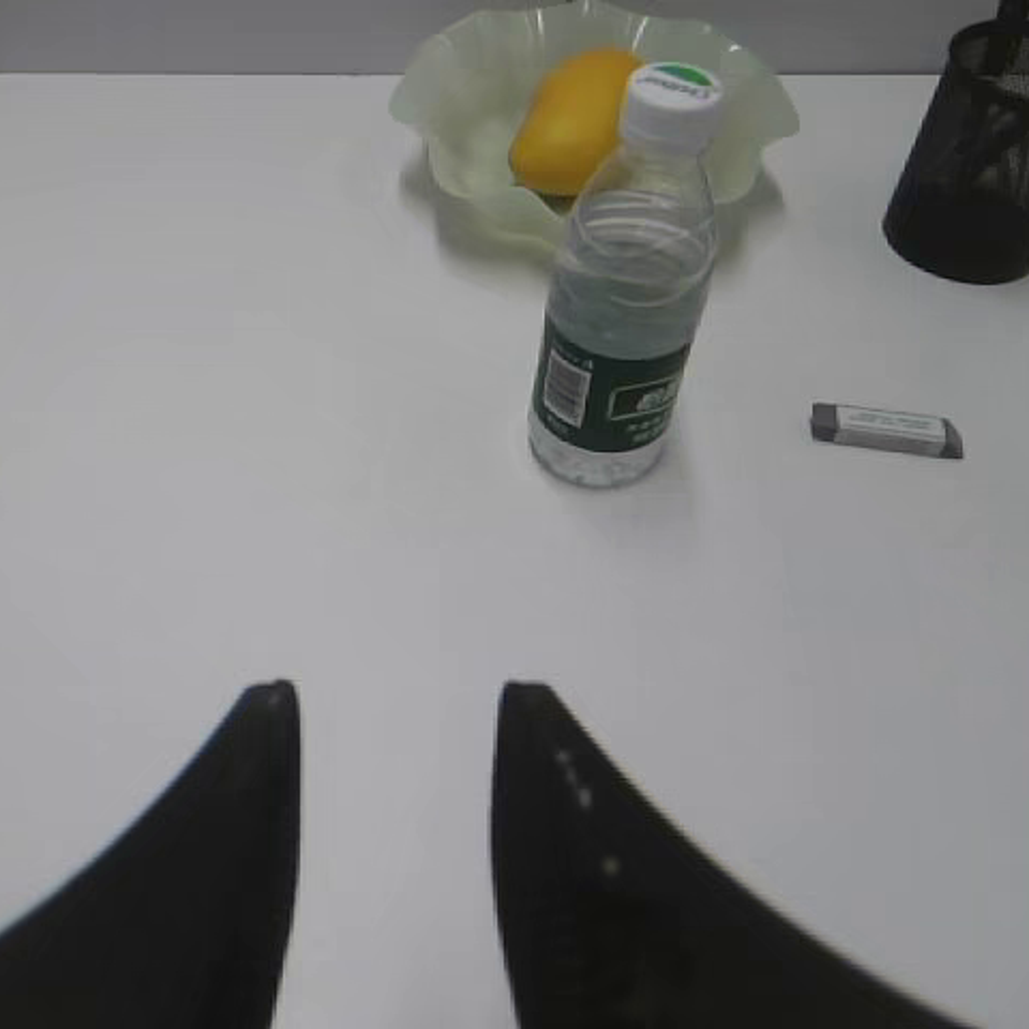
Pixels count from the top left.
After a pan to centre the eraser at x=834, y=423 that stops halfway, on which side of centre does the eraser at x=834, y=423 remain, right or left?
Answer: Right
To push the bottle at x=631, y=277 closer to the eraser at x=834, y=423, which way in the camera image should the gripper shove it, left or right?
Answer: Right
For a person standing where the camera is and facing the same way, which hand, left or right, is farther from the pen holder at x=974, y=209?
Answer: Left
